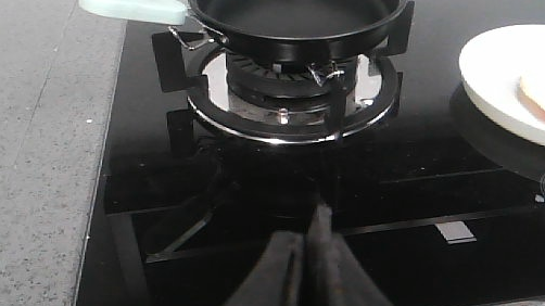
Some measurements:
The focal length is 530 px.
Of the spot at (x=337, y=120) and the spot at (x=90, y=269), the spot at (x=90, y=269) is lower.
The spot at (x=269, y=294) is seven inches above the countertop.
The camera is ten inches above the countertop.
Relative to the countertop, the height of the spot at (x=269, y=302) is seven inches.
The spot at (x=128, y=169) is zero inches above the countertop.
